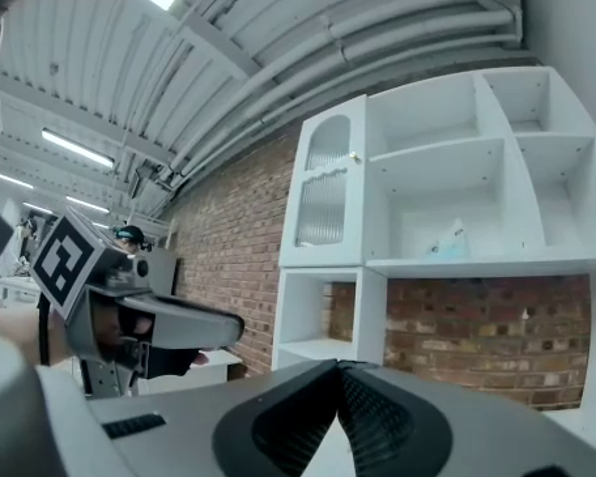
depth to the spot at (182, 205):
2.877 meters
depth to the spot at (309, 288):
0.706 meters
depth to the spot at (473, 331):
0.435 meters
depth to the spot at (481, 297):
0.451 meters
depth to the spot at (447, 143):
0.400 meters
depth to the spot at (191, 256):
2.049 meters
